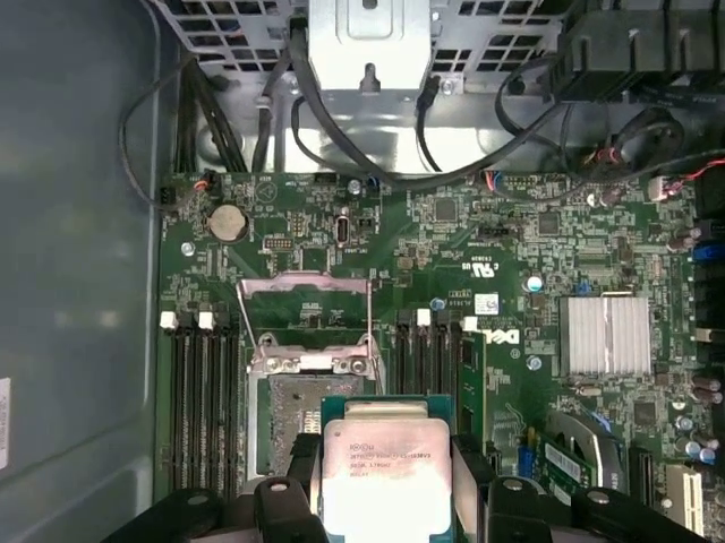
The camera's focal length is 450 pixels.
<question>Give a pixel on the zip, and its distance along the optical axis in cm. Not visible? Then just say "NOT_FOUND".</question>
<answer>NOT_FOUND</answer>
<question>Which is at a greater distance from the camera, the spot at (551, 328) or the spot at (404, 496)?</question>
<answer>the spot at (551, 328)</answer>
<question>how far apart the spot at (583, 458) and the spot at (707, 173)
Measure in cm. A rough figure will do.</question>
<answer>18 cm</answer>
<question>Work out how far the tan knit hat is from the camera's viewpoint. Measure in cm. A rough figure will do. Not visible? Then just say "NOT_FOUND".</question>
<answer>NOT_FOUND</answer>
